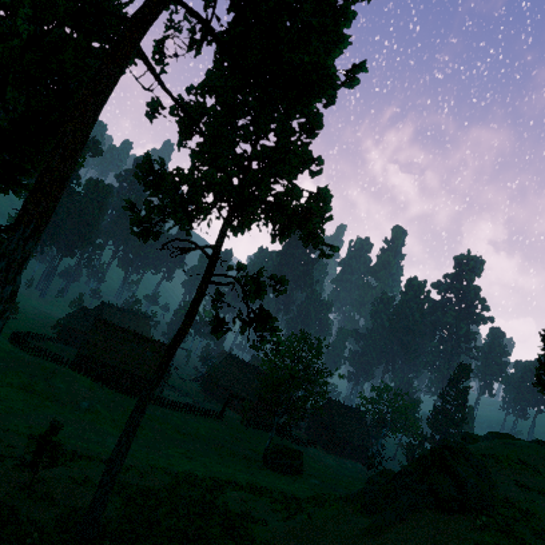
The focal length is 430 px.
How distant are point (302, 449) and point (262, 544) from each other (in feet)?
162

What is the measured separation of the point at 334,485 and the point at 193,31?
40482mm

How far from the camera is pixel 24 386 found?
1679 inches

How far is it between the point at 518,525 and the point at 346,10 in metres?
25.1

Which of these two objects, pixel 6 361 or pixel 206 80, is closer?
pixel 206 80

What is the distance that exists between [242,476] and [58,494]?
16872mm

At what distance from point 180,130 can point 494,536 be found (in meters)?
24.7

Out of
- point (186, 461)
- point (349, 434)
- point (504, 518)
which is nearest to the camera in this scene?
point (504, 518)

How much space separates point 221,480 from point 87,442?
36.6ft

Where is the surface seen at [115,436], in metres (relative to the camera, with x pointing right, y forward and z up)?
(-14.90, 42.05, -14.97)

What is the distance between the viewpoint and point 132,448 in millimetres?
39918

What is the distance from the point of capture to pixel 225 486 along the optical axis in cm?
3399

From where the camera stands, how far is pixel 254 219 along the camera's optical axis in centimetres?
1782

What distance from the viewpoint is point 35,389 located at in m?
43.1

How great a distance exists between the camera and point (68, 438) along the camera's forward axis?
3533 cm

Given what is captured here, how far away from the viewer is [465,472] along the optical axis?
25.8 metres

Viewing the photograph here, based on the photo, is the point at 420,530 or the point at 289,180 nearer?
the point at 289,180

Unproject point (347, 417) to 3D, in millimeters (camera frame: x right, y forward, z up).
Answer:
(13212, 81962, -25183)

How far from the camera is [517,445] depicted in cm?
3647

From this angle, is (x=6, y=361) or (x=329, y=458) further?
(x=329, y=458)

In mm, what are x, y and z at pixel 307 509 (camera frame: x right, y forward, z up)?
(2164, 30482, -15096)

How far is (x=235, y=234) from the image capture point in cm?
1987

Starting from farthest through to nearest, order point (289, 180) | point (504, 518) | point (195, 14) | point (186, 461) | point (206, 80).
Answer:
point (186, 461)
point (504, 518)
point (206, 80)
point (289, 180)
point (195, 14)
